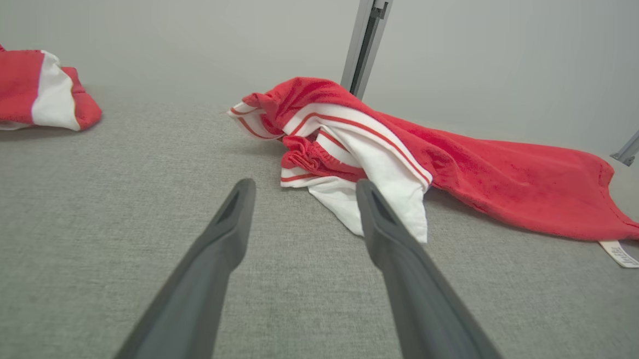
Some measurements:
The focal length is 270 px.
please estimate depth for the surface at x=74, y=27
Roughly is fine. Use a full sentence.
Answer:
The surface at x=74, y=27 has a depth from the camera of 521 mm.
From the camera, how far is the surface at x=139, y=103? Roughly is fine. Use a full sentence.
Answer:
In camera coordinates, the surface at x=139, y=103 has a depth of 321 mm.
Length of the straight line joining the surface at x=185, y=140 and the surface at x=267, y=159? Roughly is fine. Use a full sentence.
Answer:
The vector from the surface at x=185, y=140 to the surface at x=267, y=159 has a length of 86 mm.
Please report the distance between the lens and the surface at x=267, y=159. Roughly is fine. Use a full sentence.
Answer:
The z-distance from the camera to the surface at x=267, y=159 is 260 mm.
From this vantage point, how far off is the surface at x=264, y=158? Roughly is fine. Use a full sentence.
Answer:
Seen from the camera, the surface at x=264, y=158 lies at a depth of 261 mm.
